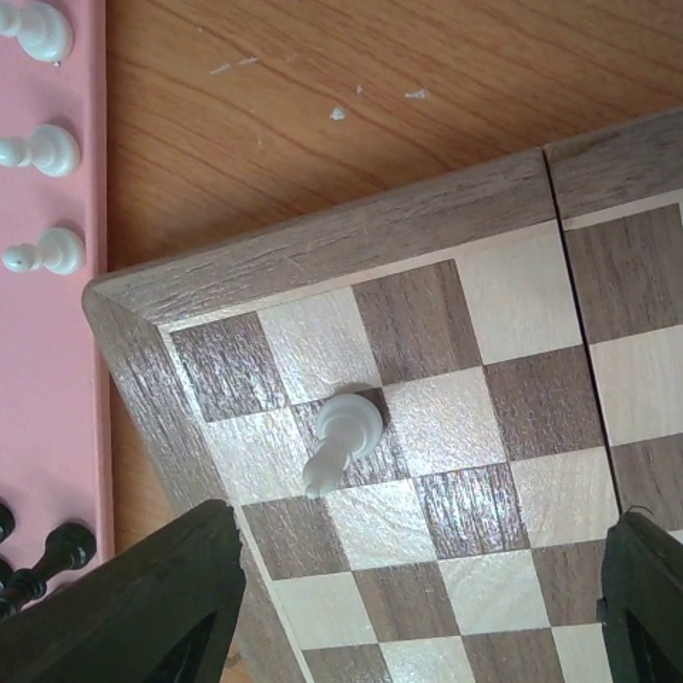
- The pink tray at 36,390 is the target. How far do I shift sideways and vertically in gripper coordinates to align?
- 14.8 cm left and 3.6 cm down.
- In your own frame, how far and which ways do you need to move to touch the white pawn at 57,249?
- 12.2 cm left, 2.0 cm up and 10.2 cm forward.
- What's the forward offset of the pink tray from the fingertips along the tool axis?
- 10.6 cm.
